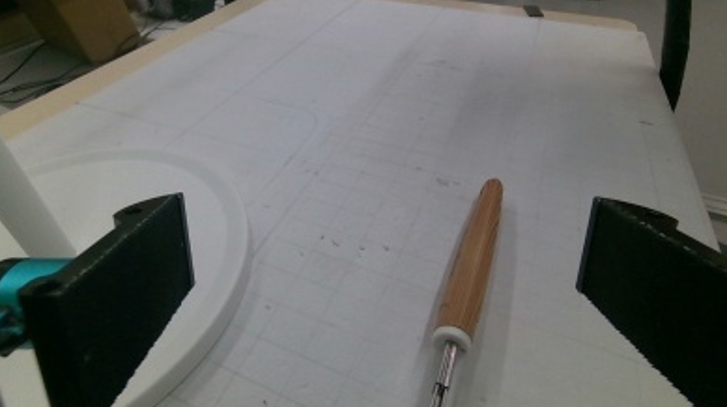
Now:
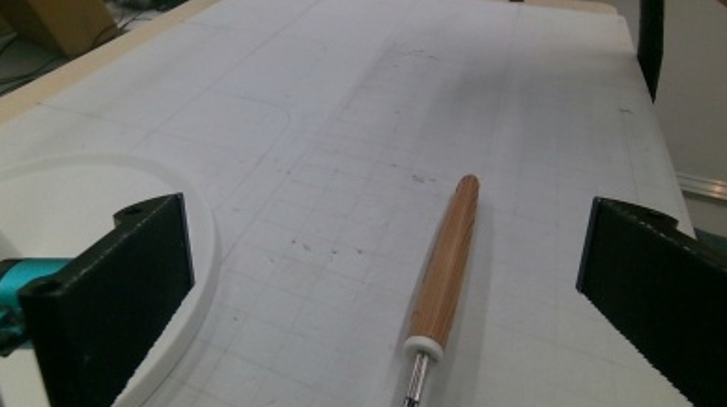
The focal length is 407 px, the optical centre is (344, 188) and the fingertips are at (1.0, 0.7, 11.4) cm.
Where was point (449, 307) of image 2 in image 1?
[476, 301]
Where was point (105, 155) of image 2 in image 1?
[142, 152]
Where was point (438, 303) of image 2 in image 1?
[466, 296]
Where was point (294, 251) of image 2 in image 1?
[323, 246]
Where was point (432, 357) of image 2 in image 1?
[461, 347]
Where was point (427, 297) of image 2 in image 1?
[454, 291]
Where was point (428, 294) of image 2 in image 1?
[455, 288]
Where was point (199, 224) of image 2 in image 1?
[233, 219]
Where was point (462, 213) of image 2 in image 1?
[487, 215]
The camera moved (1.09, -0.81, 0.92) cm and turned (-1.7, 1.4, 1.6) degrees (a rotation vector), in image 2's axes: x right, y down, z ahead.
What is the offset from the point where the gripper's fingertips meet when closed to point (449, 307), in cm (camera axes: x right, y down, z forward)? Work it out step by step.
Match in image 1: (476, 301)
Lens distortion: small
Corrected for the turn = (476, 301) rotated by (1.7, -1.4, -1.6) degrees = (467, 284)
Shift in y = 284 - 307 = -23 px
Pixels from centre = 284 - 188 = 96 px
Depth = (focal length × move down - pixels from centre × move ahead) / shift = (407 × (-0.81) - 96 × 0.92) / (-23) = (-329.67 - 88.32) / (-23) = -417.99 / (-23) = 18.2 cm
Right of the camera = (x - centre x) × depth / focal length = (449 - 344) × 18.2 / 407 = 4.7 cm
Down from the camera = (y - centre y) × depth / focal length = (307 - 188) × 18.2 / 407 = 5.3 cm
Offset = (right, down, depth) - fingertips = (4.7, 5.3, 18.2) - (1.0, 0.7, 11.4) = (3.7, 4.6, 6.8) cm
Would closing now pinch that exact spot? no
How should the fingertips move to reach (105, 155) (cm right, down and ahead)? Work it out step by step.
Match in image 1: (142, 152)
Lens distortion: small
Corrected for the turn = (142, 152) rotated by (1.7, -1.4, -1.6) degrees = (128, 145)
Shift in x = 128 - 105 = 23 px
Pixels from centre = 128 - 344 = -216 px
Depth = (focal length × move right - pixels from centre × move ahead) / shift = (407 × 1.09 - (-216) × 0.92) / 23 = (443.63 - (-198.72)) / 23 = 642.35 / 23 = 27.9 cm
Right of the camera ≈ -16.5 cm
Down from the camera ≈ -2.3 cm
Offset = (right, down, depth) - fingertips = (-16.5, -2.3, 27.9) - (1.0, 0.7, 11.4) = (-17.5, -3.0, 16.5) cm
Would closing now pinch that exact spot? no
